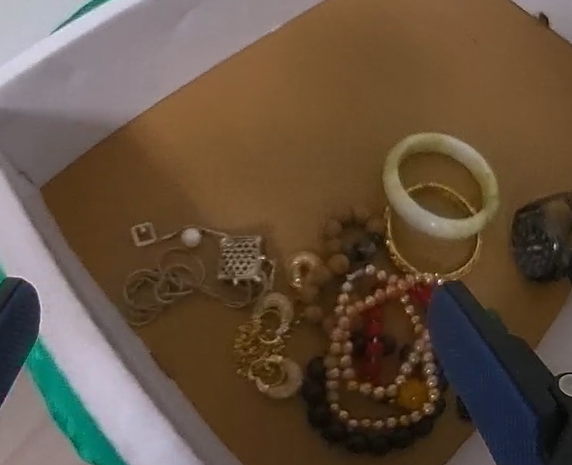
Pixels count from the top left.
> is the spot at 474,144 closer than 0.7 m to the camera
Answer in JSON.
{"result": true}
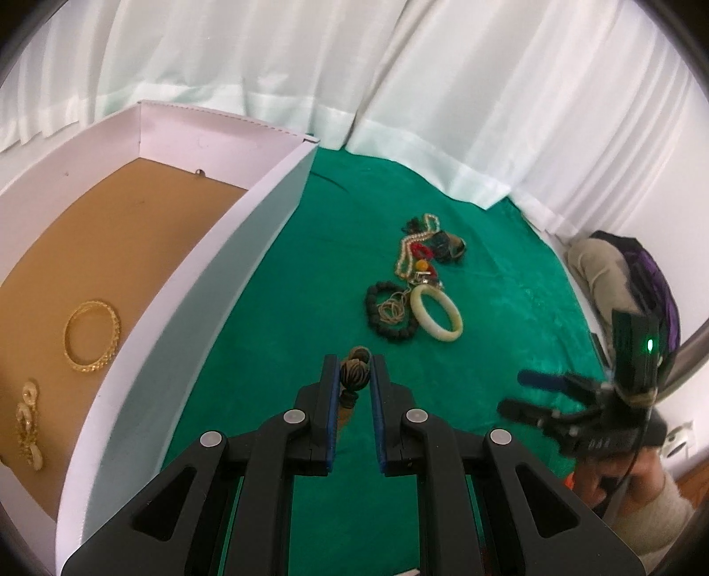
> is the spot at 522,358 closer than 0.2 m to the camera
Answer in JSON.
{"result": false}
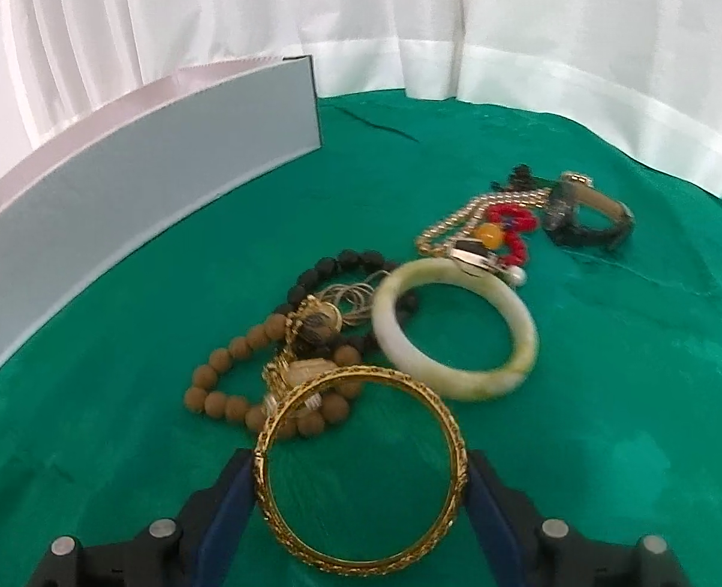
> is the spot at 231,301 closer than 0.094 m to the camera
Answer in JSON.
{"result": false}
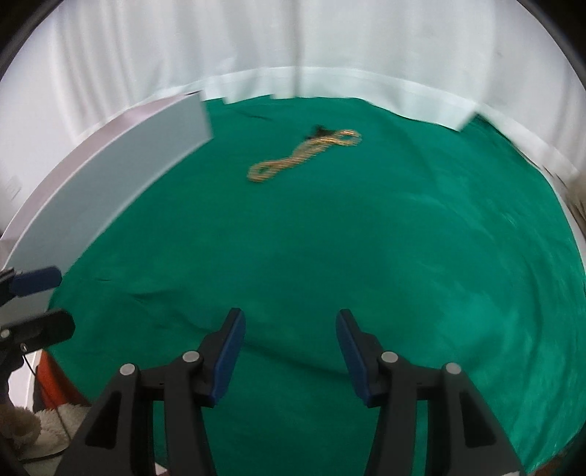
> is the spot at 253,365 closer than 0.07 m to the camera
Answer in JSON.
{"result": false}
